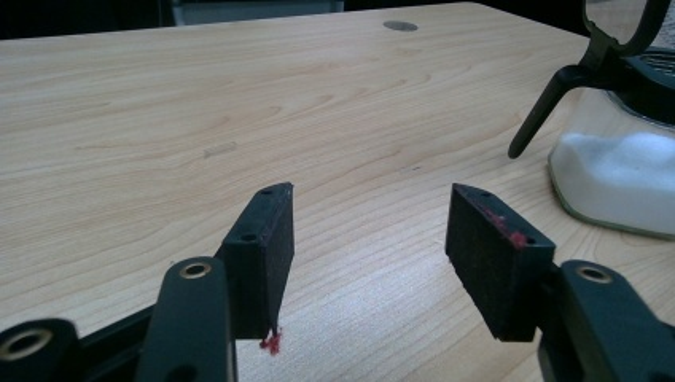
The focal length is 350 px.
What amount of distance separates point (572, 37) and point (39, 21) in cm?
163.5

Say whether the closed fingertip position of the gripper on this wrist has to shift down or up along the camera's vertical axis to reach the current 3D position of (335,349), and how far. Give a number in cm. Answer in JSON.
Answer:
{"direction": "down", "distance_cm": 5.5}

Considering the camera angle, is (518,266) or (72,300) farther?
(72,300)

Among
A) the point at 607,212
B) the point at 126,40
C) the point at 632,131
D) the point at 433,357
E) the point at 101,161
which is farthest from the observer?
the point at 126,40

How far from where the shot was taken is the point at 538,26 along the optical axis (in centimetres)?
54.4

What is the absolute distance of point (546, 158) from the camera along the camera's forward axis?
25.2cm

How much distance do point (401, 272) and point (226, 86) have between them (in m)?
0.228

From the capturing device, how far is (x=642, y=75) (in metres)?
0.159

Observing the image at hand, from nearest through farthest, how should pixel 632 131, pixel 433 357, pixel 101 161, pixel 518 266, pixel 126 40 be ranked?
1. pixel 518 266
2. pixel 433 357
3. pixel 632 131
4. pixel 101 161
5. pixel 126 40

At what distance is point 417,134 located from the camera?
26.3 centimetres

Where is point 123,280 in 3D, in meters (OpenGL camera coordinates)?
(-0.095, -0.040, -0.152)

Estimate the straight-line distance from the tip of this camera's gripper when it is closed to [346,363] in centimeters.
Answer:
6.2

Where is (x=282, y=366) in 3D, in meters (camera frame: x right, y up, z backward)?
(-0.021, -0.066, -0.129)

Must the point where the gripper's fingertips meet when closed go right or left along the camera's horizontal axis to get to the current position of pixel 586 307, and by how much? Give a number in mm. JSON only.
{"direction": "right", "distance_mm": 31}

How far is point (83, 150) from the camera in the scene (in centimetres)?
22.0

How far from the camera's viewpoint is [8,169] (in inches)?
7.91

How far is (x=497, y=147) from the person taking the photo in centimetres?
25.8

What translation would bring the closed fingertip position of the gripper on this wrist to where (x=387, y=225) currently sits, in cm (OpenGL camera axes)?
(1.8, -1.1, -7.6)

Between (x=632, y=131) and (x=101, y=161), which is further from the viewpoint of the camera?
(x=101, y=161)

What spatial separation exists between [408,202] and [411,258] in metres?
0.042

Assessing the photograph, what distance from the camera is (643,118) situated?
0.161m

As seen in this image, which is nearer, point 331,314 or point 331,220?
point 331,314

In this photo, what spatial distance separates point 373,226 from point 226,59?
0.845ft

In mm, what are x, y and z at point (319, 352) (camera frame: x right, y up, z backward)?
(-7, -63, -134)

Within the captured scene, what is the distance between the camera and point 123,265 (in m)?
0.158

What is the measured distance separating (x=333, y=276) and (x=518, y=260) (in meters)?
0.104

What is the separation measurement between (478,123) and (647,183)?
0.417ft
